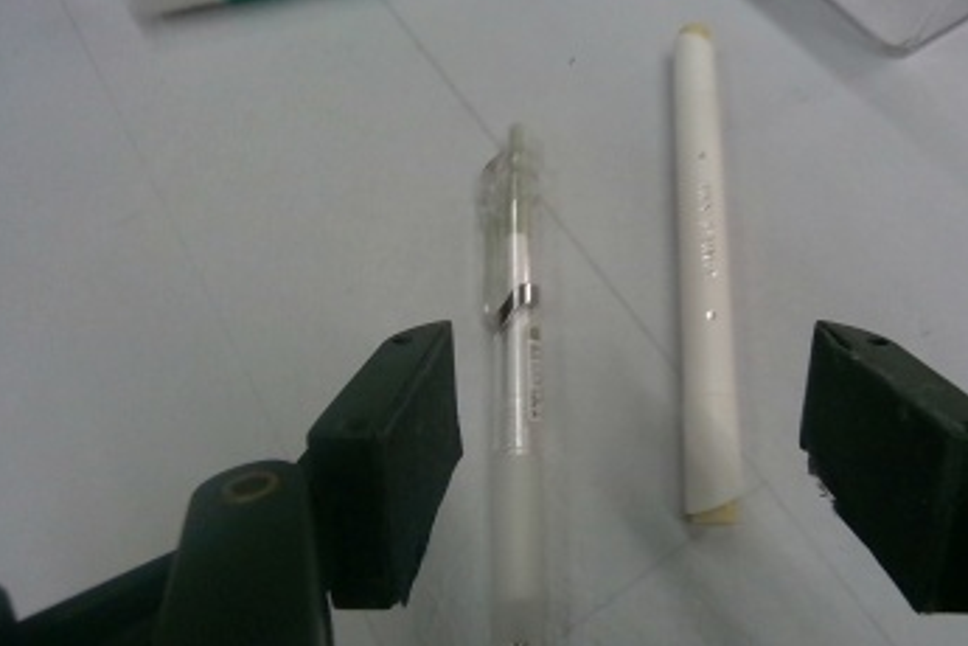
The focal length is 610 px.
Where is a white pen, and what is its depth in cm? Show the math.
Location: (702, 254)
Opposite edges: (680, 275), (728, 272)
Size in pixels = √((728 − 680)² + (275 − 272)²) = 48 px
Actual size ≈ 1.2 cm
Distance from the camera = focal length × actual size ÷ size in pixels = 610 × 1.2 ÷ 48 = 15.2 cm
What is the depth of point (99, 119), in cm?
18.9
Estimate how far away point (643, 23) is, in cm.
20.2
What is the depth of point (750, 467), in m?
0.147
